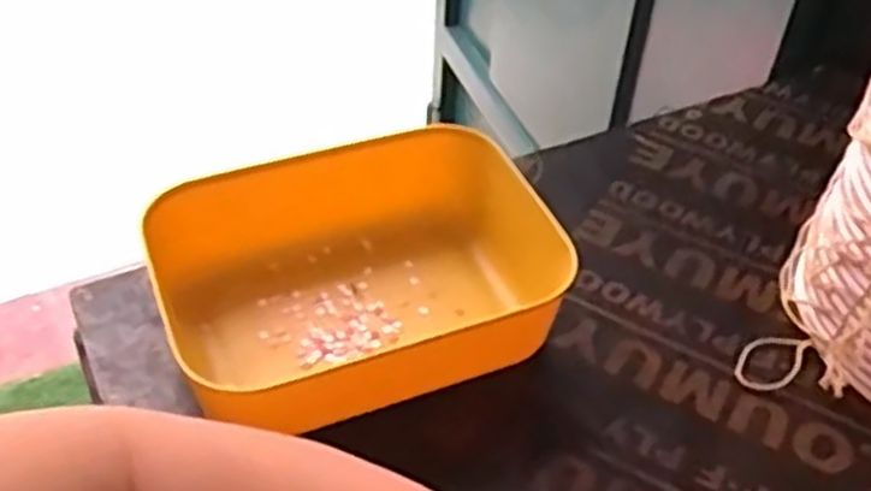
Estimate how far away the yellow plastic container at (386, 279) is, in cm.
46.4
